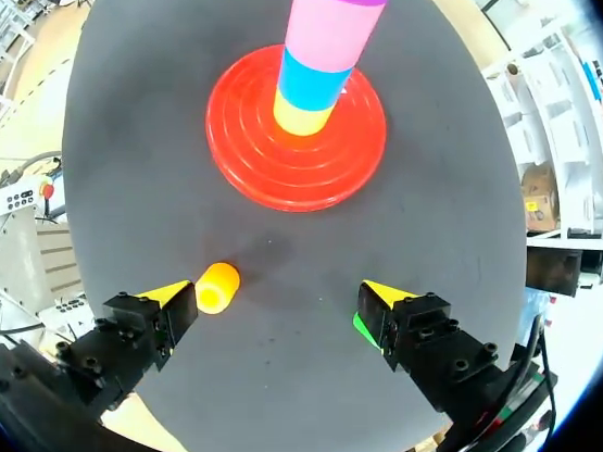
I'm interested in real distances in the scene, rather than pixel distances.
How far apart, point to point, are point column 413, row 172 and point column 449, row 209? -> 7.0 cm
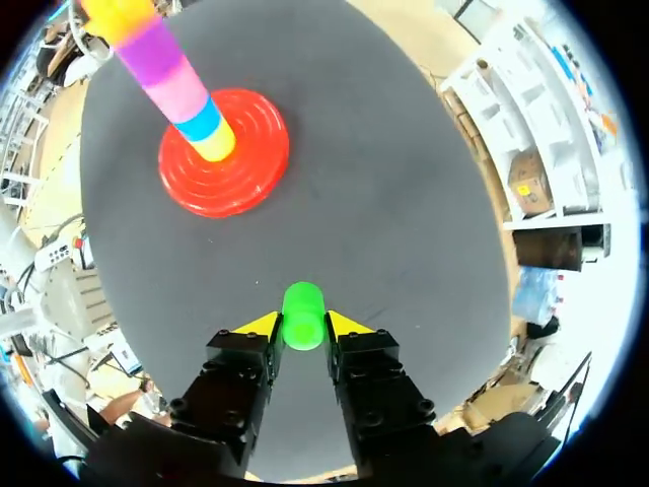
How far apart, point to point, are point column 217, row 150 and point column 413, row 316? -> 33.1 cm
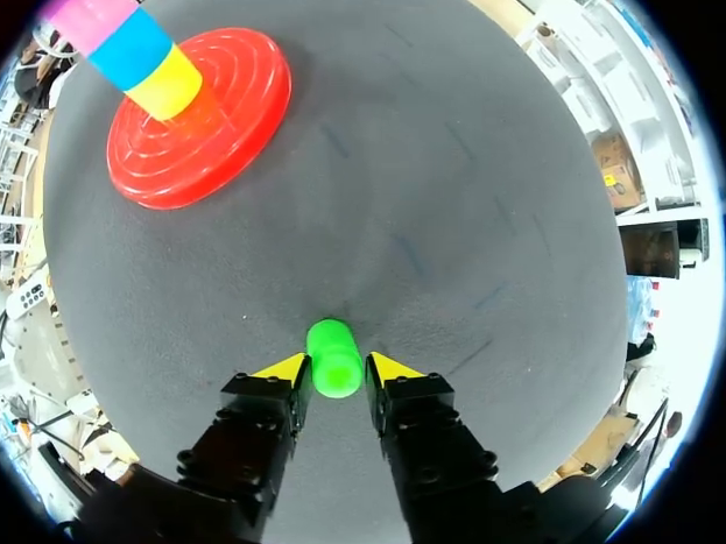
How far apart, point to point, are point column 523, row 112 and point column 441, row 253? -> 17.8 cm
